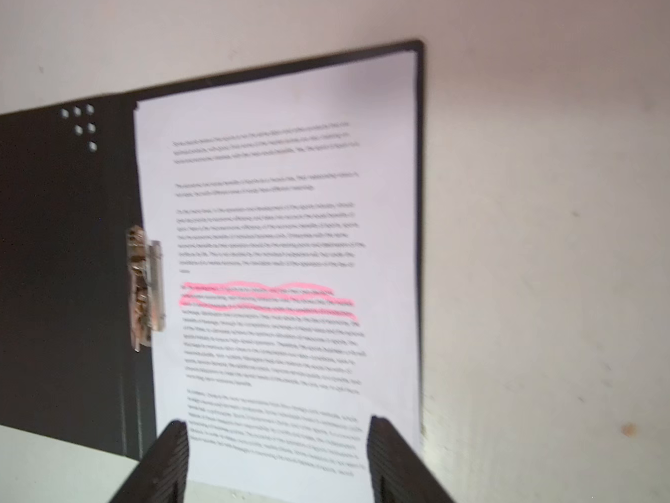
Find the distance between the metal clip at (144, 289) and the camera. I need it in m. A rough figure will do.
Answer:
Approximately 0.27 m
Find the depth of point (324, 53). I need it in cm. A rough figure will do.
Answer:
Approximately 23 cm
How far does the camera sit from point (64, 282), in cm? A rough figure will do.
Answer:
Approximately 28 cm
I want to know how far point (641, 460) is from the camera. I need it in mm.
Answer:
Approximately 231 mm
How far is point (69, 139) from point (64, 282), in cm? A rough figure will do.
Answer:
Approximately 13 cm
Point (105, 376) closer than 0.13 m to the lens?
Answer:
No
